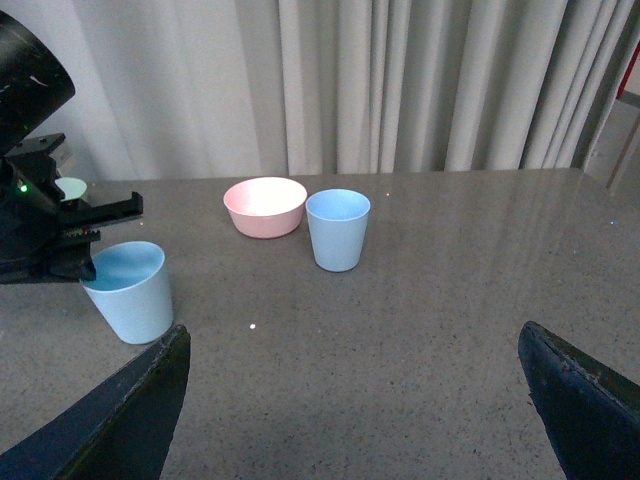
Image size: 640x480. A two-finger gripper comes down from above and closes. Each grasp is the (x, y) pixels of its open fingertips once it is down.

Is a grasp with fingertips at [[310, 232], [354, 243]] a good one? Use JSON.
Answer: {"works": false, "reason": "too_narrow"}

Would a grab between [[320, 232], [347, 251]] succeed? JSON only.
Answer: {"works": false, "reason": "slips"}

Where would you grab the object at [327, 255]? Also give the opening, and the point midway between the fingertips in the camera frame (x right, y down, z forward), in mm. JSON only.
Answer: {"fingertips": [[299, 235], [374, 239]], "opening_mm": 89, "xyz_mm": [20, -9, 473]}

